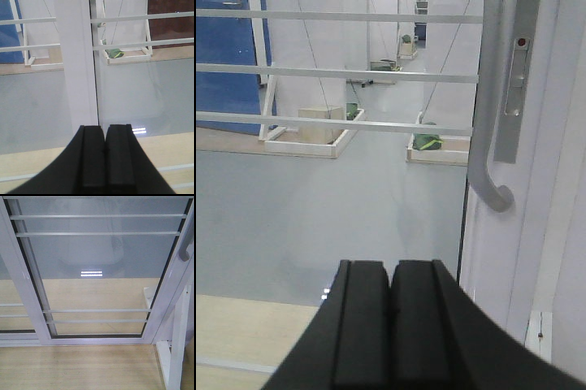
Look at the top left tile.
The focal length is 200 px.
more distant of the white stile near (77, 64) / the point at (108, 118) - The point at (108, 118).
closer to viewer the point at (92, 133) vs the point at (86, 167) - The point at (86, 167).
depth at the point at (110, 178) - 8 centimetres.
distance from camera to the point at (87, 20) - 45 centimetres.
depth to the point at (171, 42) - 50 centimetres.
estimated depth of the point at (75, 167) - 8 centimetres.
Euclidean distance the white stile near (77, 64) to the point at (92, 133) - 40 centimetres.
